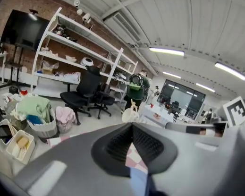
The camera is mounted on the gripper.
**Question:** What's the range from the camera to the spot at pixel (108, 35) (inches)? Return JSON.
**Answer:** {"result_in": 76.7}

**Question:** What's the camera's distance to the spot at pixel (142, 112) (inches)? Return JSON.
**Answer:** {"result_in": 52.6}

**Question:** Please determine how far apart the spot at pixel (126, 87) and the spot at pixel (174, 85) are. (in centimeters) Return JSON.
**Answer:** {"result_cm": 401.5}

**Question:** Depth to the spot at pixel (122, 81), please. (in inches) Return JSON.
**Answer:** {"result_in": 103.7}

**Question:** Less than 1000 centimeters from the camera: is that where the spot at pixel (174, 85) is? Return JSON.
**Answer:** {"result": true}

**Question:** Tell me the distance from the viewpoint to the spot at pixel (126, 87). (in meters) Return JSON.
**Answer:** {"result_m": 2.963}

